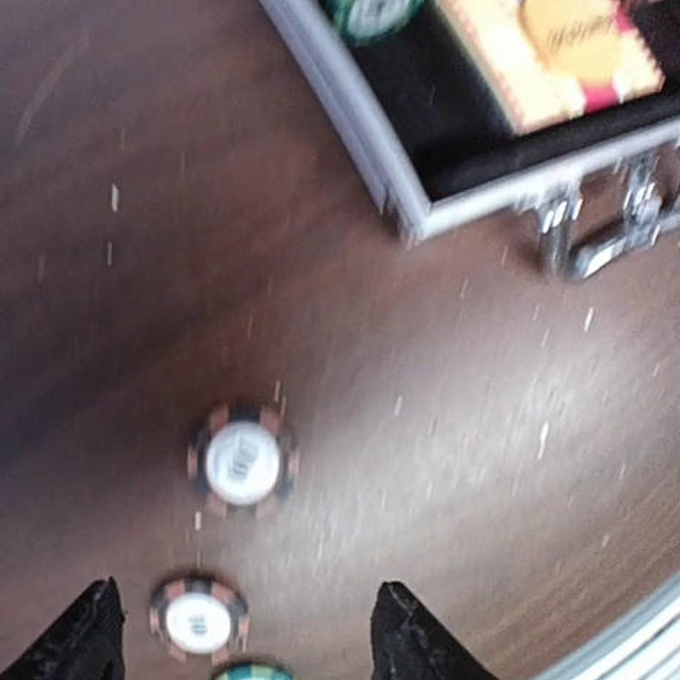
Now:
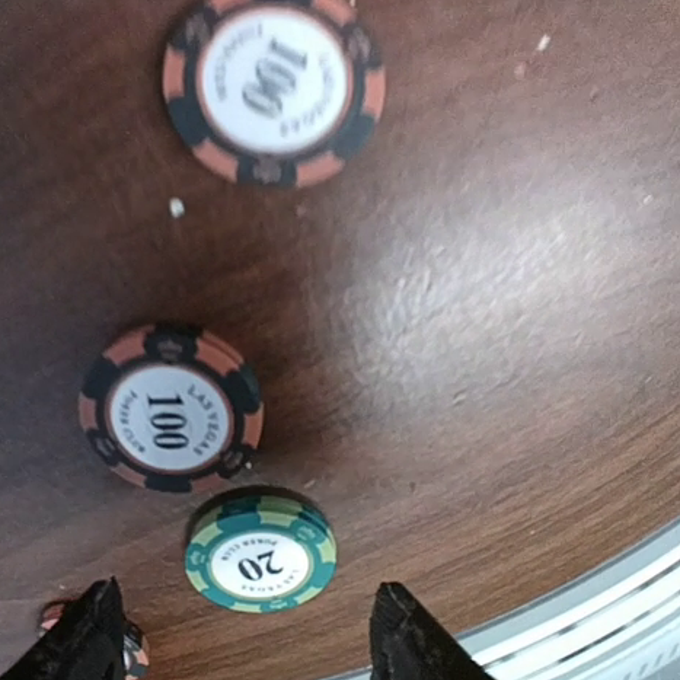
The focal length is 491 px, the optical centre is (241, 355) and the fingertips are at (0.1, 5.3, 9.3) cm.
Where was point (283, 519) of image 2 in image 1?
[266, 670]
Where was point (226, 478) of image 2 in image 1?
[231, 652]
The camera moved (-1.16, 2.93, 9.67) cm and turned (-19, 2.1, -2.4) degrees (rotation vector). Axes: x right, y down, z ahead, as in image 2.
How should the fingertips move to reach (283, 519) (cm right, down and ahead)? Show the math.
In image 1: (266, 670)
Lens distortion: noticeable, but triangulation still works here
With the camera's turn undone = (266, 670) rotated by (19, -2.1, 2.4) degrees = (237, 475)
Shift in x = 237 - 283 = -46 px
Pixels from centre = 237 - 241 = -4 px
Depth = (focal length * move right - pixels from centre * move ahead) / shift = (491 * (-1.16) - (-4) * 9.67) / (-46) = (-569.56 - (-38.68)) / (-46) = -530.88 / (-46) = 11.5 cm
Right of the camera: about 1.0 cm
Down from the camera: about 4.0 cm
From the fingertips = (right, down, depth) - fingertips = (1.0, 4.0, 11.5) - (0.1, 5.3, 9.3) = (0.9, -1.3, 2.2) cm
Would closing now pinch that exact spot? no
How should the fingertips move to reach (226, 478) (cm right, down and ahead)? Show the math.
In image 1: (231, 652)
Lens distortion: too large to triangulate
Depth: about 10.9 cm
Right of the camera = (x - centre x) * depth / focal length = (226 - 241) * 10.9 / 491 = -0.3 cm
Down from the camera = (y - centre y) * depth / focal length = (478 - 355) * 10.9 / 491 = 2.7 cm
From the fingertips = (right, down, depth) - fingertips = (-0.3, 2.7, 10.9) - (0.1, 5.3, 9.3) = (-0.4, -2.6, 1.6) cm
Would closing now pinch that exact spot? no
